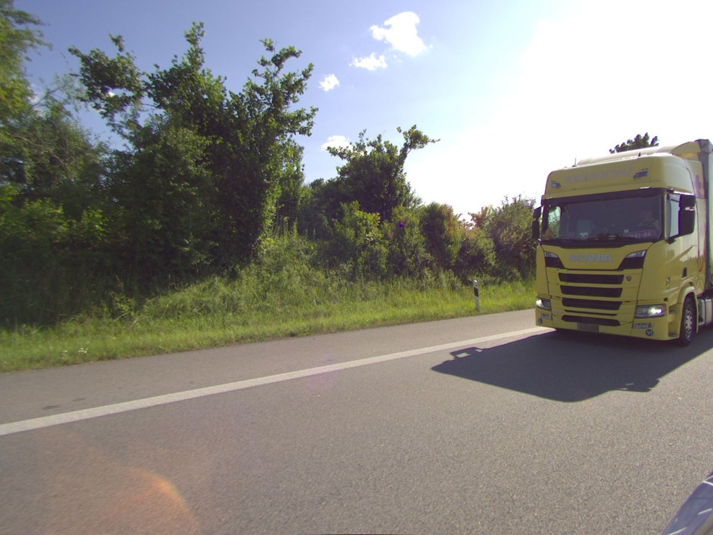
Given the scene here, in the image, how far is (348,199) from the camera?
20618 millimetres

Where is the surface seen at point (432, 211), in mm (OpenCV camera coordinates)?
(3384, -2399, 19767)

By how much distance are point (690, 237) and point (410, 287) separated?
9497 mm

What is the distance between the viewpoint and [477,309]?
13.5 metres

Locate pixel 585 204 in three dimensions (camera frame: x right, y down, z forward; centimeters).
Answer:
(532, -141, 1020)

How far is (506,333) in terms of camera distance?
9.76m

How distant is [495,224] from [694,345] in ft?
51.0

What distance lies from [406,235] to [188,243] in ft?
28.8

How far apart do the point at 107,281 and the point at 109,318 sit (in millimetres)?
1459

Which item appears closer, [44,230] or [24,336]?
[24,336]

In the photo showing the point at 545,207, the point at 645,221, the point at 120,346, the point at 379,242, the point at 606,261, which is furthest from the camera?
the point at 379,242

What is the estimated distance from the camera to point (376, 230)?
1890cm

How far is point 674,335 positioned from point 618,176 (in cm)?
290

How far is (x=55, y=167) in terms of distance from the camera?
43.3 feet

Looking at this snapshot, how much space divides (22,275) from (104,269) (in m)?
1.74

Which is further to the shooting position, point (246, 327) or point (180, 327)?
point (180, 327)

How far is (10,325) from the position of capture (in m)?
8.69

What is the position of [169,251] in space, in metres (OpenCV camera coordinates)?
(-5.22, -0.44, 12.43)

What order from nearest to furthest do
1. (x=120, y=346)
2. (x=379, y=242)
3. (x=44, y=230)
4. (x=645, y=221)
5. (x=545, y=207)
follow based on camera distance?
1. (x=120, y=346)
2. (x=645, y=221)
3. (x=545, y=207)
4. (x=44, y=230)
5. (x=379, y=242)

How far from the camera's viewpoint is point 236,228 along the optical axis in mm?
13529

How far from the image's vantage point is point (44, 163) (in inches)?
534

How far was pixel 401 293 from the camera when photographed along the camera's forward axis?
15887 mm

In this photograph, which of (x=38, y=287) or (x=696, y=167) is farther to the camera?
(x=38, y=287)
